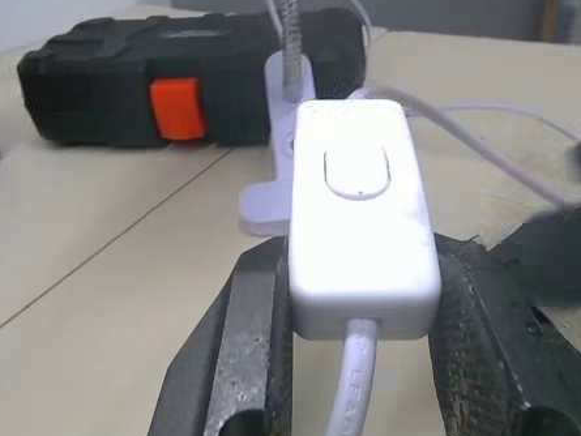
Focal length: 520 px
How far away does the switch located at <359, 209> sit from the point where this was shot (cm)? Digits only. 8.7
Looking at this photo, what's the depth of the spot at pixel <330, 110> (cm)? Digits only. 10.7
Is the spot at pixel <400, 118> or is the spot at pixel <370, 247> the farther one from the camera? spot at pixel <400, 118>
how far away is the switch located at <359, 209> from the spot at pixel <333, 161>
[cm] Digits only. 1.2
What depth does the camera see the spot at pixel <444, 298> at (cm)? Digits only. 7.9
Distance, the spot at pixel <370, 247> to the spot at pixel <444, 298> (cm)? Digits only. 1.4
Does the spot at pixel <397, 120> lie beyond 20 cm of the camera? Yes or no? No
What depth does the camera see the spot at pixel <333, 161> at (cm)? Digits only. 9.3
